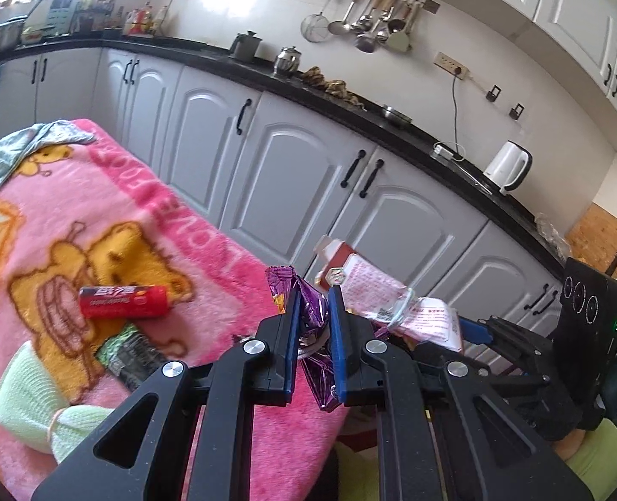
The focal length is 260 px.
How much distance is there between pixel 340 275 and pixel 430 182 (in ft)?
1.989

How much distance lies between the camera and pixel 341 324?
0.093 meters

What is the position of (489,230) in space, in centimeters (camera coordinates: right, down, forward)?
(53.3, -5.1, 64.2)

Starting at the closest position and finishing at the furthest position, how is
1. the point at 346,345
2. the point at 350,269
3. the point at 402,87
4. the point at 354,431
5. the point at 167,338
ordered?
the point at 346,345
the point at 350,269
the point at 167,338
the point at 354,431
the point at 402,87

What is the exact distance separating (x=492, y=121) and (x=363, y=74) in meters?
0.661

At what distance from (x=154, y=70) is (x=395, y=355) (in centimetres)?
127.4

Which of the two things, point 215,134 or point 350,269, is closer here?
point 350,269

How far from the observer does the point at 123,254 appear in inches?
9.66

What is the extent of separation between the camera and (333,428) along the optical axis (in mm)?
209

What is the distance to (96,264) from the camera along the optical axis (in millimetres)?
222

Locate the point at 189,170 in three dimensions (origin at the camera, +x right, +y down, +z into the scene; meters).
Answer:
(-0.485, -0.320, 0.953)

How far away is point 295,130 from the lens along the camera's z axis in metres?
0.728

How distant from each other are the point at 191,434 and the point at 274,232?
89.1 centimetres

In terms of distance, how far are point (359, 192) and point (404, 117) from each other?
19.40 inches

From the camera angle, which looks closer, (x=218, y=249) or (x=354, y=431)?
(x=218, y=249)

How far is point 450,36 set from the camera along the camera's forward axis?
76.9 centimetres

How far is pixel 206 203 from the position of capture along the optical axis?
3.279 ft

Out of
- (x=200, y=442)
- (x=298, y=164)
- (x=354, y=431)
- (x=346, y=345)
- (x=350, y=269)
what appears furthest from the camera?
(x=298, y=164)

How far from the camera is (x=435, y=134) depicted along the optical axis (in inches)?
40.65

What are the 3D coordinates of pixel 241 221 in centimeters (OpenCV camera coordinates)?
(-25.4, -10.8, 96.9)

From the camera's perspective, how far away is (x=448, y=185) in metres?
0.624

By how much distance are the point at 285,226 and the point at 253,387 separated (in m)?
0.849

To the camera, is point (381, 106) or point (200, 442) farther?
point (381, 106)
